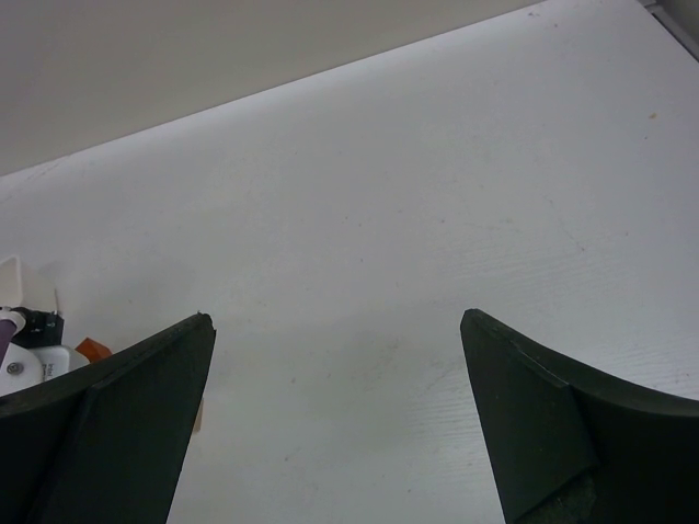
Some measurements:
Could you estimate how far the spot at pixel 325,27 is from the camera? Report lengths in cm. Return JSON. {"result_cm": 57.8}
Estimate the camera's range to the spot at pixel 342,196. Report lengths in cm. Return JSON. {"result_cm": 47.7}
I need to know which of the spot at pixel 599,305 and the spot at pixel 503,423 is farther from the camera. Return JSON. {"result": "spot at pixel 599,305"}
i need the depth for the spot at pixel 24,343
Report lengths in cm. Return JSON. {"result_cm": 19.2}
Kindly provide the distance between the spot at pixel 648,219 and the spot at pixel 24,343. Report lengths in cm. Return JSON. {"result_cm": 43.4}
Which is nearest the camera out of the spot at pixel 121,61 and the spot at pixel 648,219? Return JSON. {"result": "spot at pixel 648,219"}
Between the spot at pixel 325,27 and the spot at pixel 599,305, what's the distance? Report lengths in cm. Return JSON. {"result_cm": 48.1}
